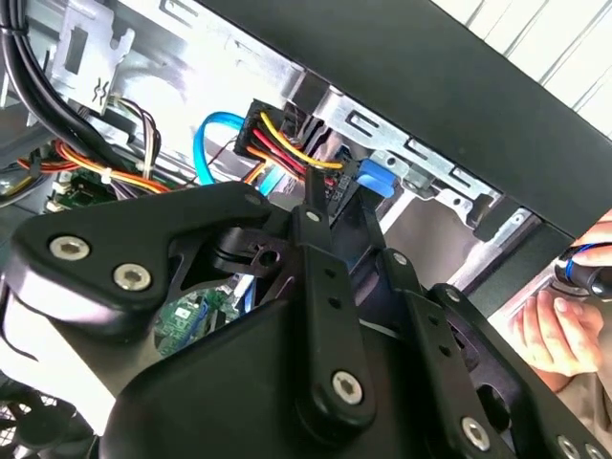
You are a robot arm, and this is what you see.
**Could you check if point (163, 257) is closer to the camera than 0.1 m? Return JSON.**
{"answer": true}

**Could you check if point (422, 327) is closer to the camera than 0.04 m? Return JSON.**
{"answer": false}

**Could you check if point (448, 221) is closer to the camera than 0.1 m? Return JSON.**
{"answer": false}

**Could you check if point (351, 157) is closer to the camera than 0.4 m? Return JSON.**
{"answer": true}

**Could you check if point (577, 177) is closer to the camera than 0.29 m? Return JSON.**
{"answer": true}

